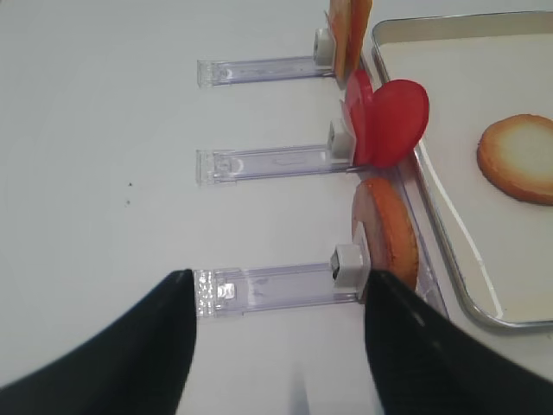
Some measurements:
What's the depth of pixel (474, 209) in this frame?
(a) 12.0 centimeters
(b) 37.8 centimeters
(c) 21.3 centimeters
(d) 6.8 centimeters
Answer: (b) 37.8 centimeters
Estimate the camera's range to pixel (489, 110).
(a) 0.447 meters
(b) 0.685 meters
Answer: (a) 0.447 meters
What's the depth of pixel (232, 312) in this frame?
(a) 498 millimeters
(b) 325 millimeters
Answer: (b) 325 millimeters
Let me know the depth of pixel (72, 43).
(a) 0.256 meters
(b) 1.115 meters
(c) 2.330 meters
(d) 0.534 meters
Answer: (d) 0.534 meters
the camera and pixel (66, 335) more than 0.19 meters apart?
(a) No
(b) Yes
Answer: (b) Yes
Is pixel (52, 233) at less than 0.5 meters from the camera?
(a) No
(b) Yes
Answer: (b) Yes
